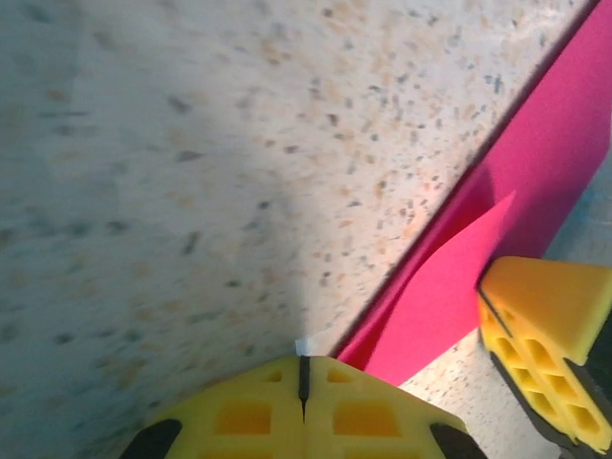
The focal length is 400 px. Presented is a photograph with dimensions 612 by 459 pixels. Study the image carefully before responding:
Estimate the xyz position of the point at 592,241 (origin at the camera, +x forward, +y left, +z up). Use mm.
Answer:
(240, -174, -7)

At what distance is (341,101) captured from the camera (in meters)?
0.077

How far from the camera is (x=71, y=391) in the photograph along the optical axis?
5.9 cm

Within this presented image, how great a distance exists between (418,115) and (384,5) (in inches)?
1.03

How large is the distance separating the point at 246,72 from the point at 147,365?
5.2cm

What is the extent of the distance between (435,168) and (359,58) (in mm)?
41

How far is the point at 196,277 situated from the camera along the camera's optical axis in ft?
0.222

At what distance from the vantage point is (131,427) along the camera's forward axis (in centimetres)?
6.8

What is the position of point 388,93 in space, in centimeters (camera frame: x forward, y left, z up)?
(8.5, -1.8, 2.9)

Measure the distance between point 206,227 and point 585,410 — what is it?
13.7cm

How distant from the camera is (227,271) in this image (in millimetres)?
72

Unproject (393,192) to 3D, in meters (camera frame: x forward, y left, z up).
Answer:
(0.096, -0.021, 0.009)

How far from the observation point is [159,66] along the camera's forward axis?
0.054 meters

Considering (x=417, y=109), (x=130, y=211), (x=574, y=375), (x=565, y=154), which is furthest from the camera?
(x=565, y=154)

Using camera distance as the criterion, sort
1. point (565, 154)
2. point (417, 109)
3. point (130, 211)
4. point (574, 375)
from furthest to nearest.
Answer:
point (565, 154), point (574, 375), point (417, 109), point (130, 211)

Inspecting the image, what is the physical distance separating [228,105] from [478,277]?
0.381ft

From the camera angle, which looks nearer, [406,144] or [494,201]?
[406,144]

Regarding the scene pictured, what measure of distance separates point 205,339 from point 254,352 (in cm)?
1.3

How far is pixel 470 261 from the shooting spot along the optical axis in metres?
0.134

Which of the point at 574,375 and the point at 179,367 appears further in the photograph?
the point at 574,375

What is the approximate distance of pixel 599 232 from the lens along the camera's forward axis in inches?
9.60

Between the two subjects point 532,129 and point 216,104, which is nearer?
point 216,104

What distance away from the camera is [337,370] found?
0.081 meters
